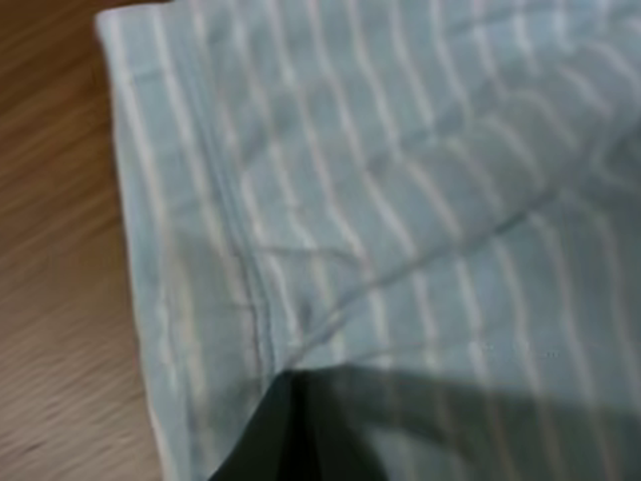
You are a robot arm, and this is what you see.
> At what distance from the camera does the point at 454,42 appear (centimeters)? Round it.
12
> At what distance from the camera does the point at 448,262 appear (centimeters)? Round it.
11
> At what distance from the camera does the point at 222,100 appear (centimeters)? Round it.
12
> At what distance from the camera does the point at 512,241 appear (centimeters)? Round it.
11
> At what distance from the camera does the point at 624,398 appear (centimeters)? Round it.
10
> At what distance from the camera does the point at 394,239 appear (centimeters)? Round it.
11
